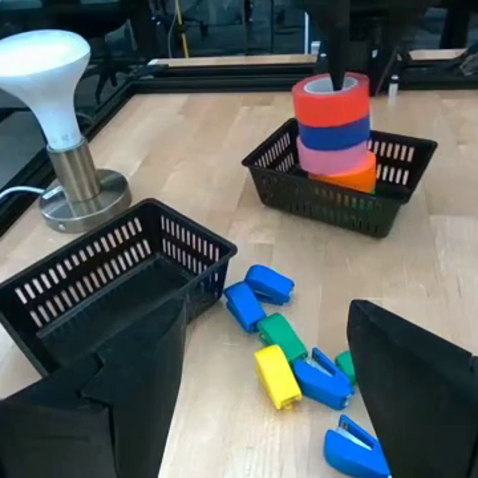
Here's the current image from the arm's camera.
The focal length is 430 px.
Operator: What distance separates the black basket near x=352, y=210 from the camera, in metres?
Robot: 0.387 metres from the camera.
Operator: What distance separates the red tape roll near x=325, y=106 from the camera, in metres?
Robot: 0.351 metres from the camera.
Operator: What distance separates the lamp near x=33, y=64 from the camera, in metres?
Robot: 0.361 metres from the camera.
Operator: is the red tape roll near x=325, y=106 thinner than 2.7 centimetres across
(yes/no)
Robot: No
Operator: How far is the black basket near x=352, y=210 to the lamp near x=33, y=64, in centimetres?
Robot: That's roughly 30.3 centimetres.
